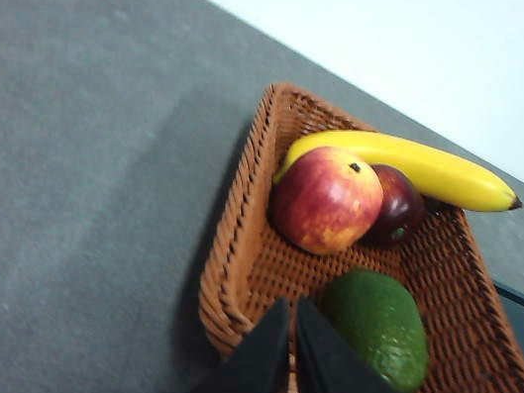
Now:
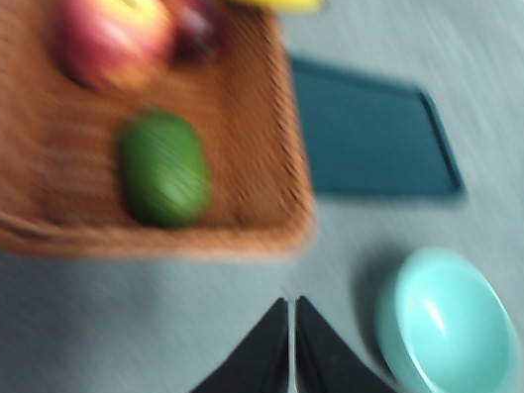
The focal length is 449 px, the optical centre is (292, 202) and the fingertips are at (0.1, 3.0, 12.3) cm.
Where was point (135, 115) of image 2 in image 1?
[326, 277]
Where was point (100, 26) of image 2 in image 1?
[331, 180]
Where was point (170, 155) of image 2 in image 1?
[393, 309]
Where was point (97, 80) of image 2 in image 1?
[308, 233]
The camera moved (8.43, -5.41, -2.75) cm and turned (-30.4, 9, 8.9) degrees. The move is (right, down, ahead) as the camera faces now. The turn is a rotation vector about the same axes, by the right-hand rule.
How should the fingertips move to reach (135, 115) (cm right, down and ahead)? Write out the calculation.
Match in image 1: (326, 277)
Lens distortion: small
Corrected for the turn = (326, 277) rotated by (30.4, -9, -8.9) degrees = (246, 30)
Shift in x = 246 - 135 = 111 px
Pixels from centre = 246 - 292 = -46 px
Depth = (focal length * move right - pixels from centre * move ahead) / shift = (449 * 8.43 - (-46) * (-2.75)) / 111 = (3785.07 - 126.5) / 111 = 3658.57 / 111 = 33.0 cm
Right of the camera = (x - centre x) * depth / focal length = (135 - 292) * 33.0 / 449 = -11.5 cm
Down from the camera = (y - centre y) * depth / focal length = (115 - 202) * 33.0 / 449 = -6.4 cm
Offset = (right, down, depth) - fingertips = (-11.5, -6.4, 33.0) - (0.1, 3.0, 12.3) = (-11.6, -9.4, 20.7) cm
Between the fingers? no
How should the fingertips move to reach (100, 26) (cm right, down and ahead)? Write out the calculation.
Match in image 1: (331, 180)
Lens distortion: small
Corrected for the turn = (331, 180) rotated by (30.4, -9, -8.9) degrees = (233, -93)
Shift in x = 233 - 100 = 133 px
Pixels from centre = 233 - 292 = -59 px
Depth = (focal length * move right - pixels from centre * move ahead) / shift = (449 * 8.43 - (-59) * (-2.75)) / 133 = (3785.07 - 162.25) / 133 = 3622.82 / 133 = 27.2 cm
Right of the camera = (x - centre x) * depth / focal length = (100 - 292) * 27.2 / 449 = -11.6 cm
Down from the camera = (y - centre y) * depth / focal length = (26 - 202) * 27.2 / 449 = -10.7 cm
Offset = (right, down, depth) - fingertips = (-11.6, -10.7, 27.2) - (0.1, 3.0, 12.3) = (-11.7, -13.7, 14.9) cm
Between the fingers? no
